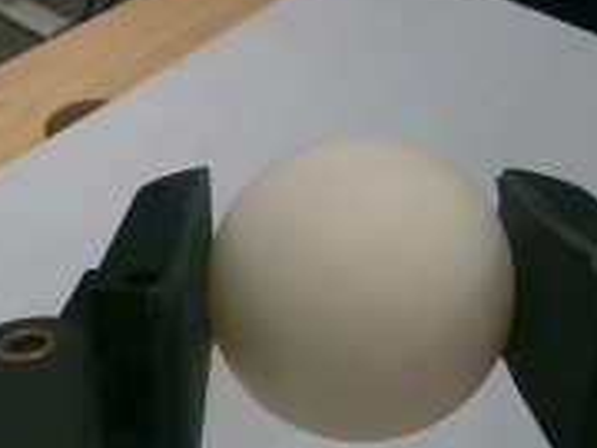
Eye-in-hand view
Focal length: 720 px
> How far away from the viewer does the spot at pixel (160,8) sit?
Around 501 millimetres
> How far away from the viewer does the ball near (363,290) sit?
Around 94 millimetres
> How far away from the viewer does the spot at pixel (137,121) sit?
Around 374 millimetres
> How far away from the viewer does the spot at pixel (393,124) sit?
Around 385 millimetres
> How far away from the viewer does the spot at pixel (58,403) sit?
Around 67 millimetres
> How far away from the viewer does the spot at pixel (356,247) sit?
Around 96 millimetres
